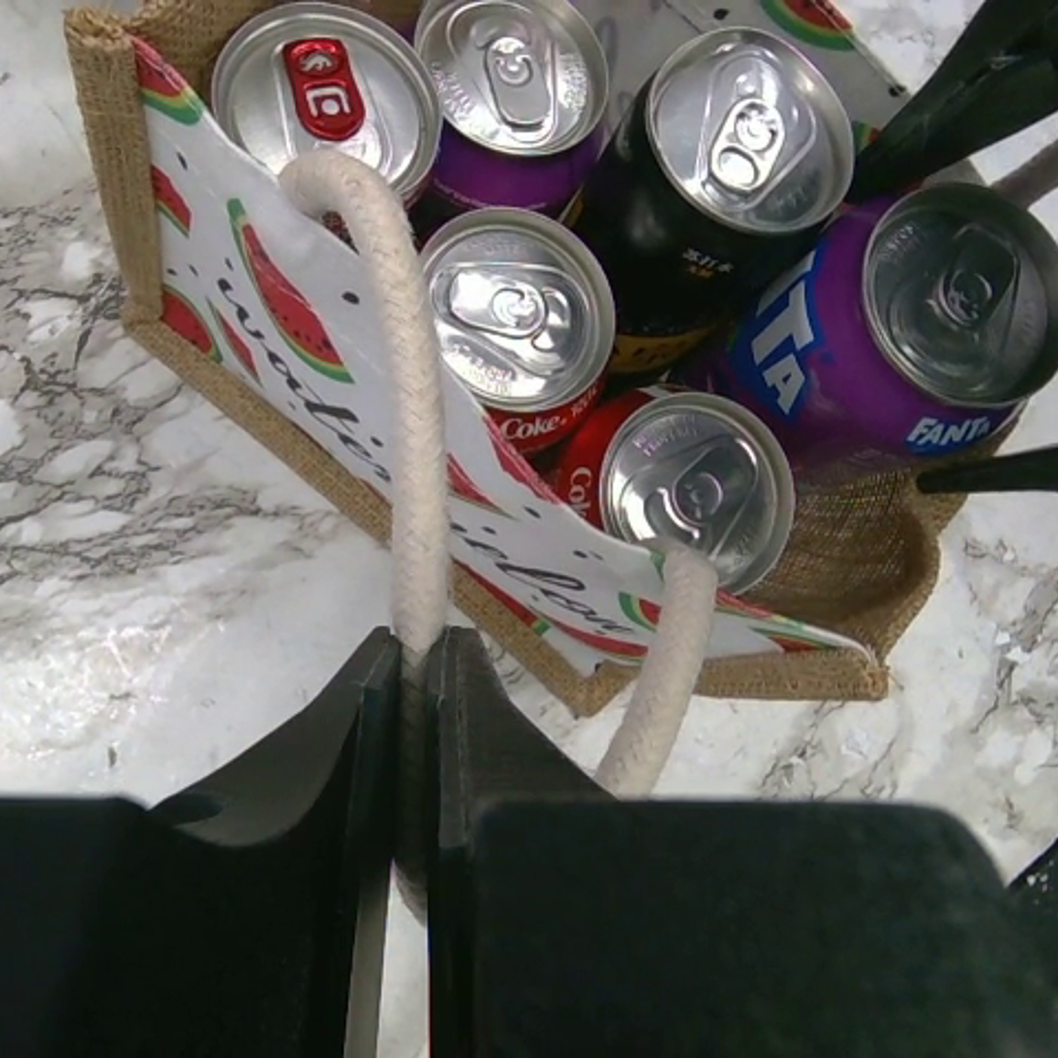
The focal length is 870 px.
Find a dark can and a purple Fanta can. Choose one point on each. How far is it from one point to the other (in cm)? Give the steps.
Dark can: pixel (721, 175), depth ≈ 20.0 cm
Purple Fanta can: pixel (911, 331), depth ≈ 19.4 cm
Difference across the image ≈ 5.6 cm
Depth difference = 20.0 − 19.4 = 0.6 cm
Distance = √(difference across the image² + depth difference²) = √(5.6² + 0.6²) = 5.6 cm
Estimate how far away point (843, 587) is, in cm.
21.7
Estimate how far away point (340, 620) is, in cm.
30.9
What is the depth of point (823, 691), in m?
0.192
